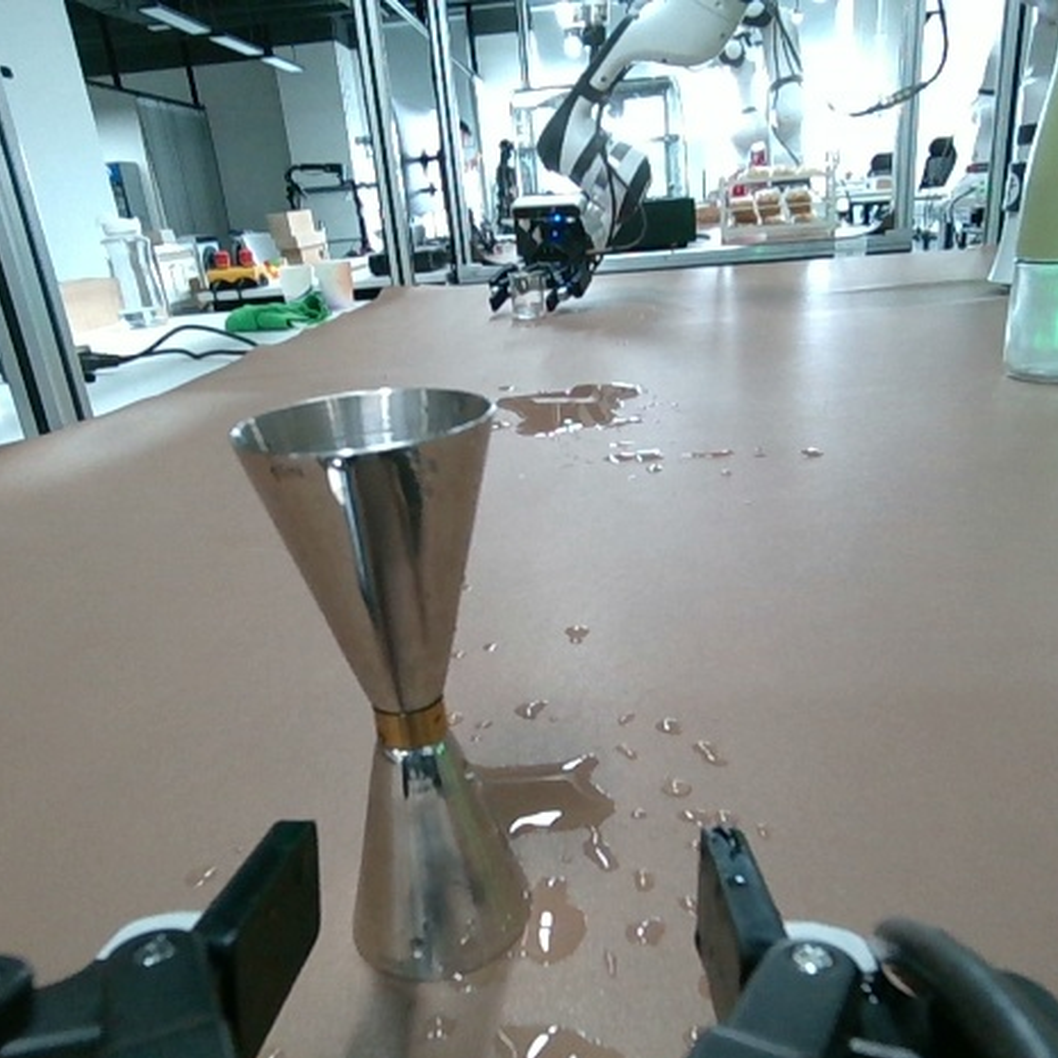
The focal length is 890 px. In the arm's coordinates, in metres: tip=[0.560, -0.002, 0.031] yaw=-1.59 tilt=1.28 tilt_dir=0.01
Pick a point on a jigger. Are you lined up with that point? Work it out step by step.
Jigger: at (365, 476)
Going straight down, the gripper lands at: (527, 1018)
Error right in the picture ≈ -0.014 m
Error up in the picture ≈ 0.009 m
Picture right, in the arm's axes = (cos(yaw), sin(yaw)) = (cos(-1.59), sin(-1.59)) = (-0.019, -1.000)
Picture up, in the arm's axes = (-sin(yaw), cos(yaw)) = (1.000, -0.019)
Move = error right × picture right + error up × picture up = -0.014 × (-0.019, -1.000) + 0.009 × (1.000, -0.019) = (0.009, 0.014) m
Target = tip + move = (0.560, -0.002) + (0.009, 0.014) = (0.569, 0.012) m
Distance to move = √(0.009² + 0.014²) = 0.017 m
Lined up (within 0.02 m)? 0.017 < 0.02, so yes
